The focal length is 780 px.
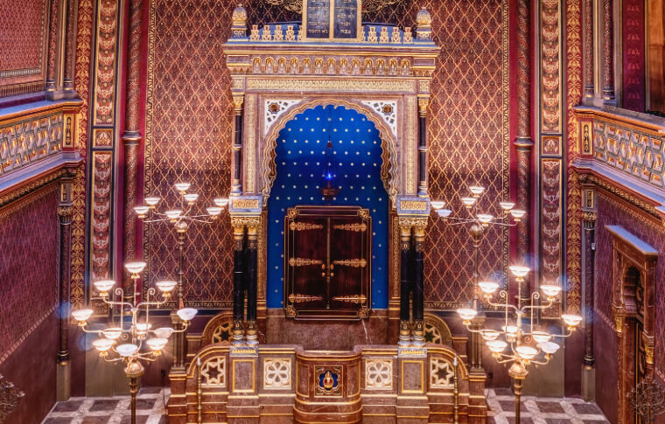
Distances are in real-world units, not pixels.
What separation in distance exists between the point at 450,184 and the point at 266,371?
3765 millimetres

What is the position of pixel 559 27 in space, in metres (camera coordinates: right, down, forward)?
(3.20, -2.60, 10.98)

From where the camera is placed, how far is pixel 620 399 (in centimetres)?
942

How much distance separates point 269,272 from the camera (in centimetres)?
1134

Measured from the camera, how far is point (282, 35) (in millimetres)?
9859

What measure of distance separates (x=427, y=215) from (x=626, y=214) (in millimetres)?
2406

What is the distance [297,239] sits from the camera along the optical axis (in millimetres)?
11211

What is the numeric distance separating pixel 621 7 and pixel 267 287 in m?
6.19

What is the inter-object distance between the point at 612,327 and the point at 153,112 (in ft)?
22.6

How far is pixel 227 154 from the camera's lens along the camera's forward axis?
37.0ft

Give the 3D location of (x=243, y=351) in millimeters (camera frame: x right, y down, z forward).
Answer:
(-1141, 1787, 10000)

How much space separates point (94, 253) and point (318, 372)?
372 centimetres

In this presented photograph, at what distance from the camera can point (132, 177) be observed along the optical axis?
11.1 metres

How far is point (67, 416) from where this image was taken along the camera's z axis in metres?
10.3

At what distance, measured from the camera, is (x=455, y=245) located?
1135cm

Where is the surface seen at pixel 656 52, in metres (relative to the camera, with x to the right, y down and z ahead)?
(4.22, -2.09, 10.14)

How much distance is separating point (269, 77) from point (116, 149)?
2643mm

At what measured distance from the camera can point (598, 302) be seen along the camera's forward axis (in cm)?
1059
